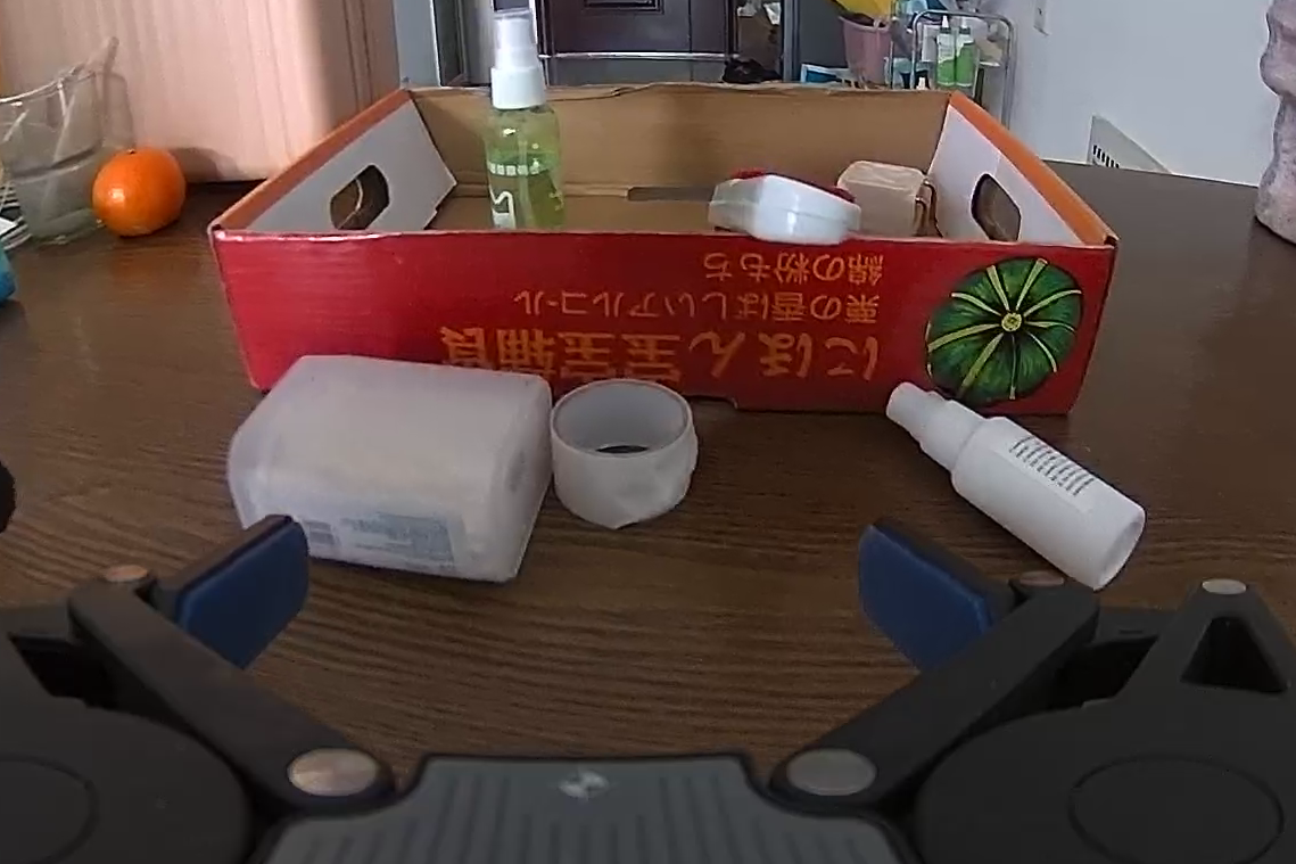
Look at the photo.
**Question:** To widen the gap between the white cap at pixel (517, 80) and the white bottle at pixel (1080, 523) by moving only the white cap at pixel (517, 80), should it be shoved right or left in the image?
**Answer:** Left.

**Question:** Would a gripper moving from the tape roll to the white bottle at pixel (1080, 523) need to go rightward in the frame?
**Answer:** Yes.

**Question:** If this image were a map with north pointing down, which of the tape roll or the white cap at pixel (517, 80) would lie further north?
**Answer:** The tape roll.

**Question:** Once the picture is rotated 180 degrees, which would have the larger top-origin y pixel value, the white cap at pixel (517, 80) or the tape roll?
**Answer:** The white cap.

